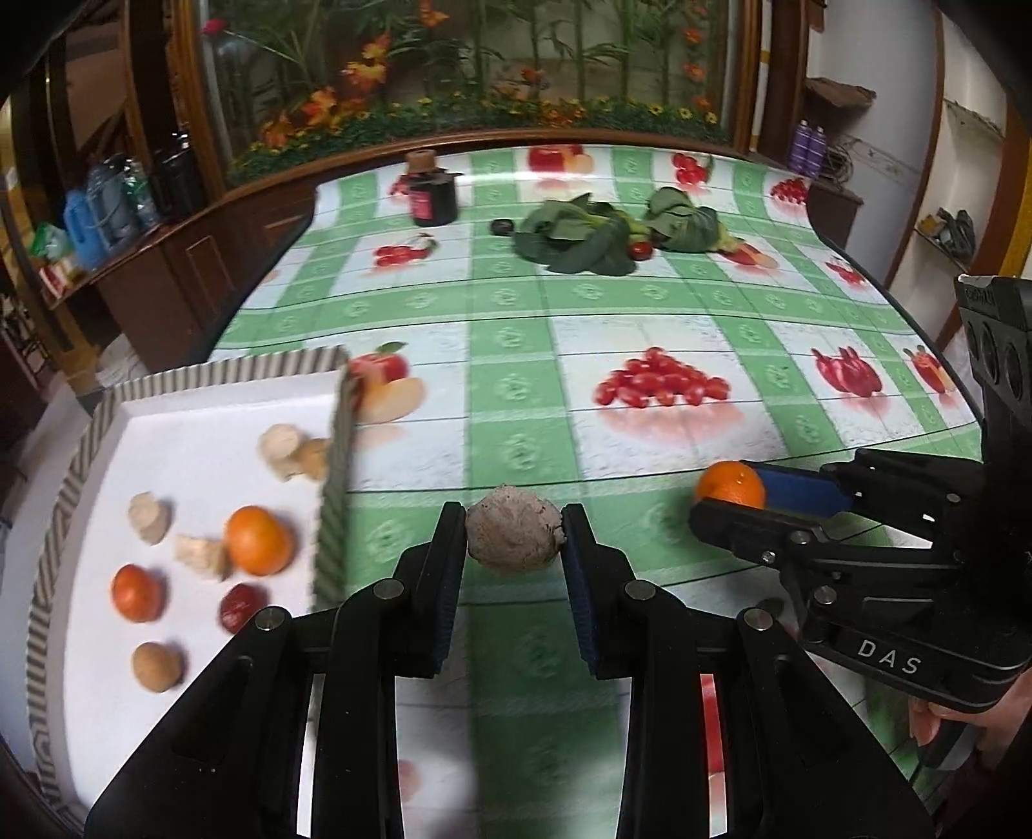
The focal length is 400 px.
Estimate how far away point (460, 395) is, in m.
0.241
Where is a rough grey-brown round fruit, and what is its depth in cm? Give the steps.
Location: (513, 537)
Edges: (511, 486), (518, 572)
Size in pixels = sqrt((518 - 511)**2 + (572 - 486)**2) = 86 px
Actual size ~ 2.6 cm
Depth = focal length * actual size / size in pixels = 400 * 2.6 / 86 = 12.1 cm
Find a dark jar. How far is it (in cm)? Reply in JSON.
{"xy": [434, 194], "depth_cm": 38.9}
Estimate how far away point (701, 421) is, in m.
0.222
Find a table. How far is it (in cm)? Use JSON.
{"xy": [516, 336], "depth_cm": 27.6}
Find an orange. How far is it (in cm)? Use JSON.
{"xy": [733, 486], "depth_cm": 13.7}
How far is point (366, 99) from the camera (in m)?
0.837
